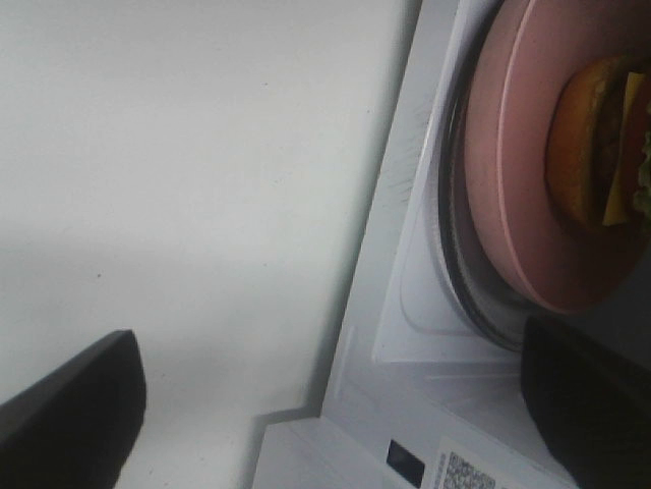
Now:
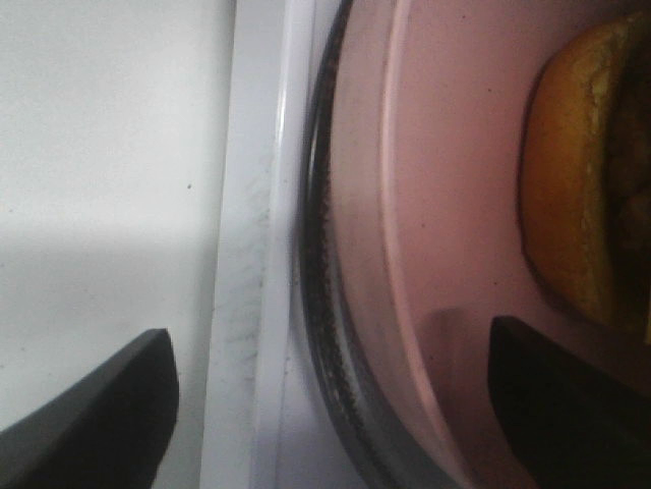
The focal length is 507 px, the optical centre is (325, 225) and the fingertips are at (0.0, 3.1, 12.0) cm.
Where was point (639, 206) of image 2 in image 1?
[610, 149]
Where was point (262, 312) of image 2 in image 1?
[418, 167]
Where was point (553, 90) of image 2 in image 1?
[575, 88]
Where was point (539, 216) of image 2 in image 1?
[556, 153]
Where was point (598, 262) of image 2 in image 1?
[584, 181]
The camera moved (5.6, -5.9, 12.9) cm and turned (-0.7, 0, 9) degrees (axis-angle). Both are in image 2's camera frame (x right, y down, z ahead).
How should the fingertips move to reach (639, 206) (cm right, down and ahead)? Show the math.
Same point in image 1: (610, 149)
Lens distortion: small
Corrected for the turn = (610, 149) rotated by (0.7, 0, -9) degrees = (595, 99)
Shift in y = 99 − 206 = -107 px
Pixels from centre = 99 − 225 = -126 px
Depth = (focal length × move down − pixels from centre × move ahead) / shift = (507 × (-5.9) − (-126) × 12.9) / (-107) = (-2991.3 − (-1625.4)) / (-107) = -1365.9 / (-107) = 12.8 cm
Right of the camera ≈ 7.8 cm
Down from the camera ≈ -0.5 cm
From the fingertips = (right, down, depth) − fingertips = (7.8, -0.5, 12.8) − (0.0, 3.1, 12.0) = (7.8, -3.6, 0.8) cm
If I closed now, would that point be between the fingertips? no
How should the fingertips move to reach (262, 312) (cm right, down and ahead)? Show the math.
Same point in image 1: (418, 167)
Lens distortion: small
Corrected for the turn = (418, 167) rotated by (0.7, 0, -9) degrees = (407, 147)
Shift in y = 147 − 312 = -165 px
Pixels from centre = 147 − 225 = -78 px
Depth = (focal length × move down − pixels from centre × move ahead) / shift = (507 × (-5.9) − (-78) × 12.9) / (-165) = (-2991.3 − (-1006.2)) / (-165) = -1985.1 / (-165) = 12.0 cm
Right of the camera = (x − centre x) × depth / focal length = (262 − 325) × 12.0 / 507 = -1.5 cm
Down from the camera = (y − centre y) × depth / focal length = (312 − 225) × 12.0 / 507 = 2.1 cm
From the fingertips = (right, down, depth) − fingertips = (-1.5, 2.1, 12.0) − (0.0, 3.1, 12.0) = (-1.5, -1.0, 0.0) cm
If I closed now, would that point be between the fingertips? maybe
